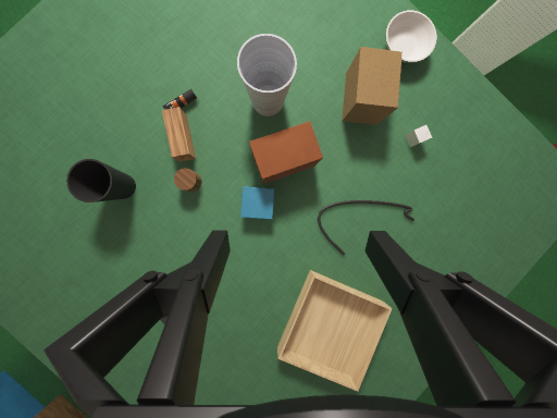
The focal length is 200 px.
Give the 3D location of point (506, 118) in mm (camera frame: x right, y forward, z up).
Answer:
(492, 439, 196)

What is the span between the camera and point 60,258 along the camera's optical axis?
1.302 ft

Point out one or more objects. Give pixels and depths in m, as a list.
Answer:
- block (178, 134): 0.376 m
- cylinder (187, 180): 0.378 m
- box (286, 151): 0.353 m
- cup (267, 71): 0.379 m
- tray (333, 331): 0.414 m

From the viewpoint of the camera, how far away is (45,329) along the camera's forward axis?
0.394 meters

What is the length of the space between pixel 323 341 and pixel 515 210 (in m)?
0.495

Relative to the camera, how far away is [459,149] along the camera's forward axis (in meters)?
0.433

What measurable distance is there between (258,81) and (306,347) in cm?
53.8

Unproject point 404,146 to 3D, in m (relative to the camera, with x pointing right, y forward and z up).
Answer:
(0.265, 0.428, 0.132)

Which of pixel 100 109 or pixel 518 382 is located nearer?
pixel 100 109

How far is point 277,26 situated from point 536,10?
117.5cm

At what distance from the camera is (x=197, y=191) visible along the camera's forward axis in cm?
41.0

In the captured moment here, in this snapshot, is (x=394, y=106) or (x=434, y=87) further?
(x=434, y=87)

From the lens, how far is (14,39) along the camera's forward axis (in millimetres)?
399

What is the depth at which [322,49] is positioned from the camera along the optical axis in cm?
42.4

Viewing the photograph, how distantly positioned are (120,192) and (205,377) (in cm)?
39.2

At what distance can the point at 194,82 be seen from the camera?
1.352ft

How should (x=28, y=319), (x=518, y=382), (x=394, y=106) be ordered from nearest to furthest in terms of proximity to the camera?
1. (x=394, y=106)
2. (x=28, y=319)
3. (x=518, y=382)

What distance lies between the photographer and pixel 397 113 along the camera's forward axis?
42.9cm
